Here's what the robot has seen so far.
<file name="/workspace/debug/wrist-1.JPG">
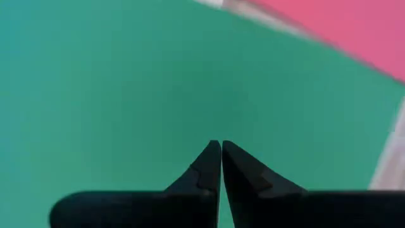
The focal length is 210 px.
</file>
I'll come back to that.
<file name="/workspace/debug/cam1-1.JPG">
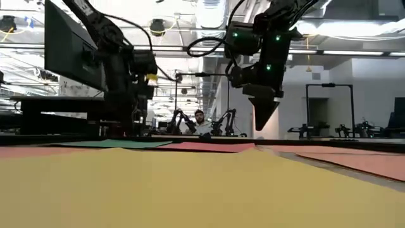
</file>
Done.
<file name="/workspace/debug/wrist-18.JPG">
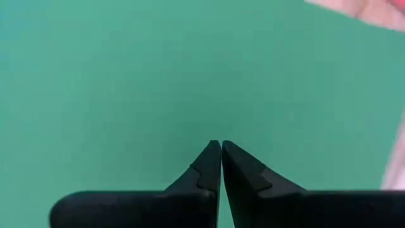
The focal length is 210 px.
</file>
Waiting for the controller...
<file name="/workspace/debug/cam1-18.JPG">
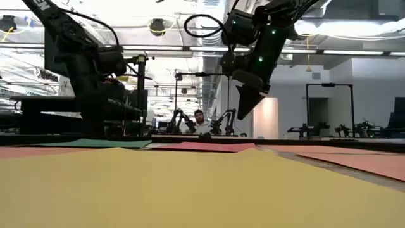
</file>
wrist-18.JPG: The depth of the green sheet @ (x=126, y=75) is 12.0 cm.
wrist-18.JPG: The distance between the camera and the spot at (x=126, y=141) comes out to 12.1 cm.
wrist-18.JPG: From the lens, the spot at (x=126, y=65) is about 12.0 cm away.
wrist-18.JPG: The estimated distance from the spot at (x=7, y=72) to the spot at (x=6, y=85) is 0.8 cm.
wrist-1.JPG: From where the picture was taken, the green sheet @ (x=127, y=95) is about 12.5 cm away.
